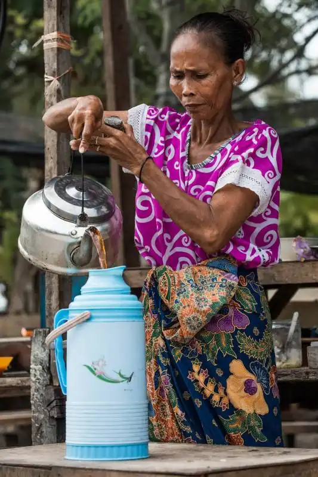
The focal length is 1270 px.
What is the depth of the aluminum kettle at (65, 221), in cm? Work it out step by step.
Edge pixels: (20, 226), (122, 226)
Real size ≈ 29.3 cm
Apparent size = 122 − 20 = 102 px
Depth = focal length × real size ÷ apparent size = 1270 × 29.3 ÷ 102 = 364.8 cm
